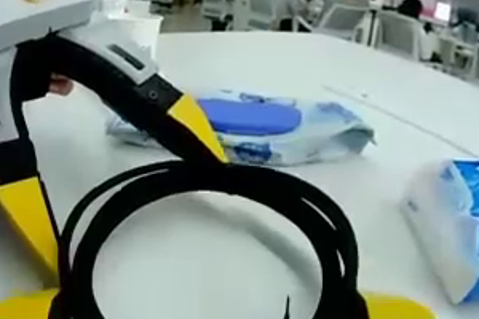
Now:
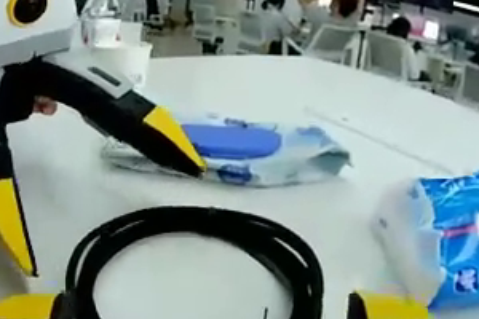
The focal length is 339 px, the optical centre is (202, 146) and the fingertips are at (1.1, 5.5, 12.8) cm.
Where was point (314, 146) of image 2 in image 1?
[338, 123]
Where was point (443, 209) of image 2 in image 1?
out of view
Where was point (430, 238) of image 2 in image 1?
[469, 225]
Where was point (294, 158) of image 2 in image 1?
[316, 135]
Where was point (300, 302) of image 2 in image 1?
[328, 291]
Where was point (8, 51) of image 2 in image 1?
[20, 28]
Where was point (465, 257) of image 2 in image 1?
out of view
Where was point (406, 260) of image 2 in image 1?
[441, 248]
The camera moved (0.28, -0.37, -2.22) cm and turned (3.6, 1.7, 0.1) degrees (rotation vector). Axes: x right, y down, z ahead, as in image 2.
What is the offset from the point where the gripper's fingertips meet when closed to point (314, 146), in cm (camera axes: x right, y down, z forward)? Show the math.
Match in image 1: (338, 123)
Lens distortion: too large to triangulate
Depth ~ 28.1 cm
Right of the camera ~ 9.7 cm
Down from the camera ~ 0.0 cm
Offset = (right, down, depth) - fingertips = (9.7, 0.0, 28.1) - (1.1, 5.5, 12.8) = (8.6, -5.5, 15.3) cm
Would closing now pinch that exact spot? no
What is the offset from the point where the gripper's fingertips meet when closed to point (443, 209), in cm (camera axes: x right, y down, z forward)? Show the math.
Match in image 1: out of view, so can't triangulate
Depth ~ 15.0 cm
Right of the camera ~ 13.3 cm
Down from the camera ~ 3.5 cm
Offset = (right, down, depth) - fingertips = (13.3, 3.5, 15.0) - (1.1, 5.5, 12.8) = (12.2, -2.0, 2.2) cm
Would closing now pinch that exact spot? no
